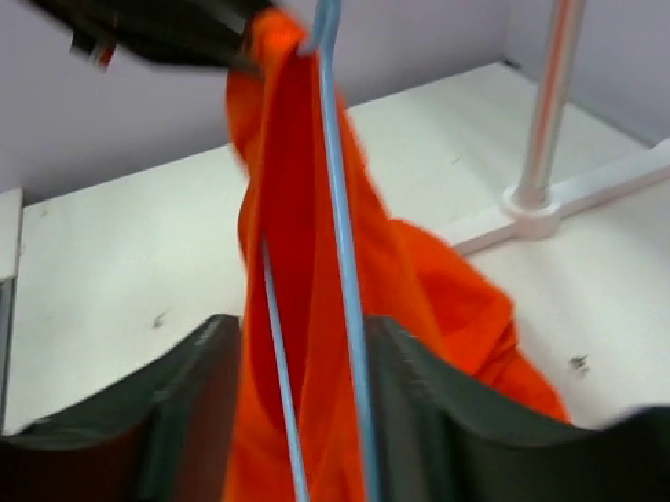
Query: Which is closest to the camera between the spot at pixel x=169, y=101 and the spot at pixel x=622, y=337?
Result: spot at pixel x=622, y=337
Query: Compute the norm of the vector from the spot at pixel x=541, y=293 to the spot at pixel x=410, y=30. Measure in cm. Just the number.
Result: 46.1
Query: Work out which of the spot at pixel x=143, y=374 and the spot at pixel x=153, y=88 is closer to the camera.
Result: spot at pixel x=143, y=374
